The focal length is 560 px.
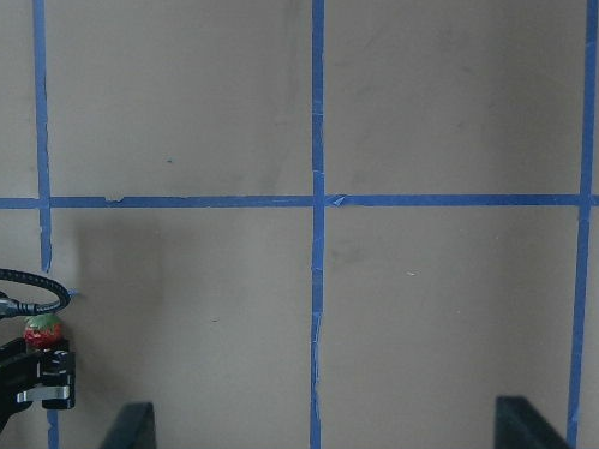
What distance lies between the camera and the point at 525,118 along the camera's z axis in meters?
0.50

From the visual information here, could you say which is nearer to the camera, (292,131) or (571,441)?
(292,131)

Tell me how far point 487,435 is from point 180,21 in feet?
1.53

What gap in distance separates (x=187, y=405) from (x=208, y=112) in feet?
0.88

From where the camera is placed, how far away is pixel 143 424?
0.439 ft

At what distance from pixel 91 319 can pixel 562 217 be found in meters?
0.43

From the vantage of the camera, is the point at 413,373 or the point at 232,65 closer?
the point at 232,65

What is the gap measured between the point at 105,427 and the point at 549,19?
0.54 meters

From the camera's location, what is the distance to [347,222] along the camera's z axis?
501 mm

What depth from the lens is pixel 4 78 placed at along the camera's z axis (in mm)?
477

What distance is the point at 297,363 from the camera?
1.679ft

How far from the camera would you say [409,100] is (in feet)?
1.61

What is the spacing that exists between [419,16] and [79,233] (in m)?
0.36

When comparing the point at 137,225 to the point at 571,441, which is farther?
the point at 571,441

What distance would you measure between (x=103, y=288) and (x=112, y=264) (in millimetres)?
23

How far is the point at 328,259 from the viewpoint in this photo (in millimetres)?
504

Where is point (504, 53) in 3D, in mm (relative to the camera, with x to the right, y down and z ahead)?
(179, -150, 490)

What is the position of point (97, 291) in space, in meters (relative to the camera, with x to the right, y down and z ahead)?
(-0.182, 0.060, 0.499)

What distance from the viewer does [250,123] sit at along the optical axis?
48.9 centimetres

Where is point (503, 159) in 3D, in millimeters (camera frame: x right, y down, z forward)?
(181, -58, 499)

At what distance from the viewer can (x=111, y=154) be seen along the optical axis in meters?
0.49
